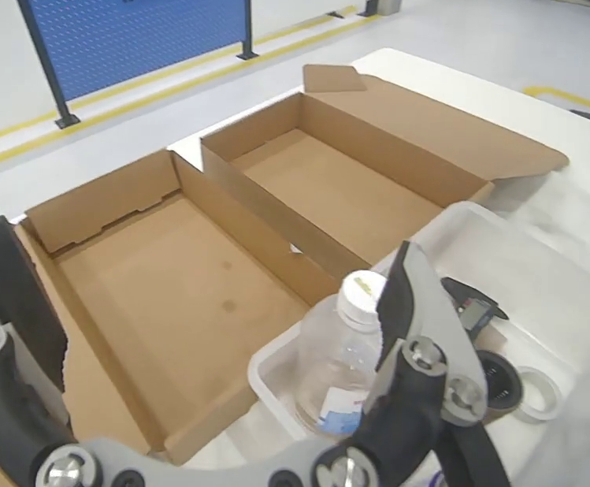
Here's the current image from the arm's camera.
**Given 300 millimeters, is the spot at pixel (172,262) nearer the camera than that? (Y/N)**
N

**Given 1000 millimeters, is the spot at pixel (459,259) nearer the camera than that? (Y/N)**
Y

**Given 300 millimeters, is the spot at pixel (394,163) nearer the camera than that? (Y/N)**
N

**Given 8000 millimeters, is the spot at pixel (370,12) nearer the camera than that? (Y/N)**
Y

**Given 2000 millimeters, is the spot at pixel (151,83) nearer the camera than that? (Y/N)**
N

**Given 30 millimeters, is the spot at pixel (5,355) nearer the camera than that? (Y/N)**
N

